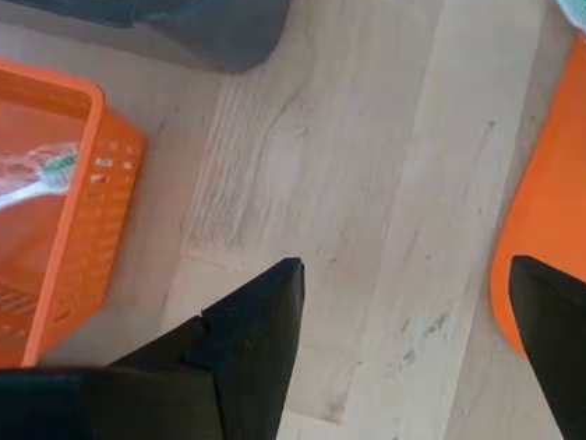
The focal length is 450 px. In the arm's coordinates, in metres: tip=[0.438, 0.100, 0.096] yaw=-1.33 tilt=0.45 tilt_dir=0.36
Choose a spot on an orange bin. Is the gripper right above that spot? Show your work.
Orange bin: at (66, 217)
Going straight down, the gripper lands at: (397, 256)
Offset right in the image ~ -0.117 m
Offset up in the image ~ 0.015 m
Image right, in the arm's axes = (cos(yaw), sin(yaw)) = (cos(-1.33), sin(-1.33)) = (0.238, -0.971)
Image up, in the arm's axes = (-sin(yaw), cos(yaw)) = (0.971, 0.238)
Move = offset right * image right + offset up * image up = -0.117 * (0.238, -0.971) + 0.015 * (0.971, 0.238) = (-0.013, 0.117) m
Target = tip + move = (0.438, 0.100) + (-0.013, 0.117) = (0.425, 0.217) m
Distance to move = sqrt((-0.013)**2 + 0.117**2) = 0.118 m
Lined up (within 0.02 m)? 0.118 >= 0.02, so no
